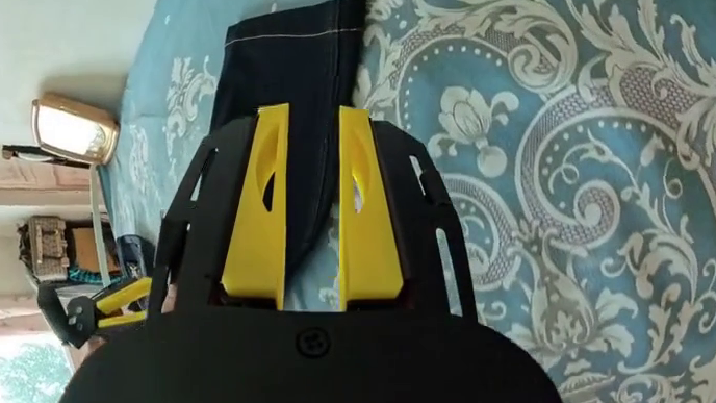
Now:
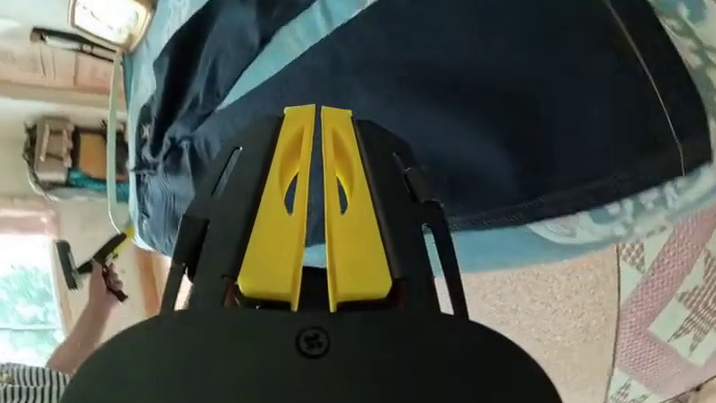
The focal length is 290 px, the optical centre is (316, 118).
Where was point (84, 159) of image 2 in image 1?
[81, 255]
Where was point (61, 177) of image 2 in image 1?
[62, 276]
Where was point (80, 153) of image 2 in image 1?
[76, 250]
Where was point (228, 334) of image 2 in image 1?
on the gripper
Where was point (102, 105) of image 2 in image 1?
[86, 202]
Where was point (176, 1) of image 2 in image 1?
[136, 131]
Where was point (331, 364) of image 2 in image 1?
on the gripper
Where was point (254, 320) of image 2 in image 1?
on the gripper
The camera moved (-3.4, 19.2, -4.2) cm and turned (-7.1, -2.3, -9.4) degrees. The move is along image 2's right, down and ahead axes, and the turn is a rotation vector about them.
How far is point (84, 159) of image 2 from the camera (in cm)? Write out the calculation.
Same point in image 1: (81, 255)
Lens distortion: too large to triangulate
Depth by eye ≈ 177.1 cm
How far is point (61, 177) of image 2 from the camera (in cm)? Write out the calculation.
Same point in image 1: (62, 276)
Lens distortion: too large to triangulate
Depth by eye ≈ 160.4 cm
